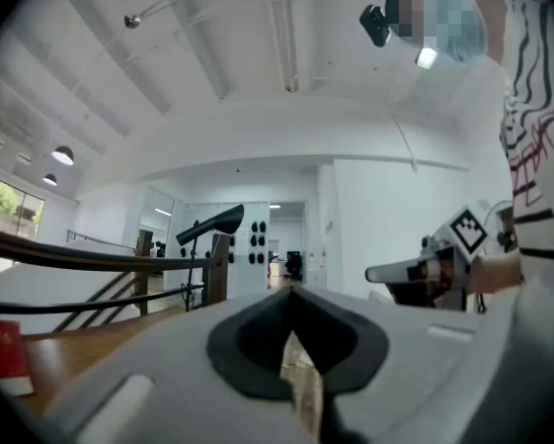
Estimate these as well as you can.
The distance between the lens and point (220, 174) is 13 ft.
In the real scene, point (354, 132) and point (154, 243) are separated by 21 ft, point to point.
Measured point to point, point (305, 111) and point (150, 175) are 9 ft apart.
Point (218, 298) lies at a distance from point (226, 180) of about 11 ft.
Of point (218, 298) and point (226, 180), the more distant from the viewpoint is point (226, 180).
